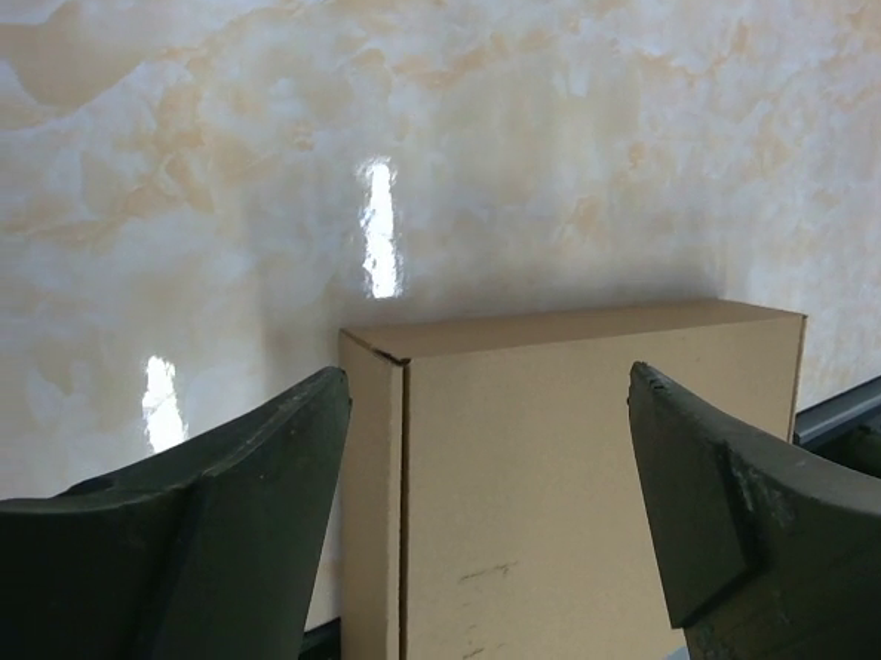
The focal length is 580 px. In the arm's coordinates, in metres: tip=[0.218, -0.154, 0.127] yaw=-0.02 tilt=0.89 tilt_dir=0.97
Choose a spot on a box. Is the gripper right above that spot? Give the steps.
Box: at (496, 530)
Going straight down, the gripper lands at: (335, 313)
Gap right in the picture ≈ 0.043 m
Gap up in the picture ≈ -0.086 m
Picture right, in the arm's axes = (cos(yaw), sin(yaw)) = (cos(-0.02), sin(-0.02)) = (1.000, -0.020)
Picture up, in the arm's axes = (-sin(yaw), cos(yaw)) = (0.020, 1.000)
Move = gap right × picture right + gap up × picture up = 0.043 × (1.000, -0.020) + (-0.086) × (0.020, 1.000) = (0.041, -0.087) m
Goal = tip + move = (0.218, -0.154) + (0.041, -0.087) = (0.259, -0.241) m
Distance to move = √(0.041² + (-0.087)²) = 0.096 m
Lined up (within 0.02 m)? 0.096 ≥ 0.02, so no
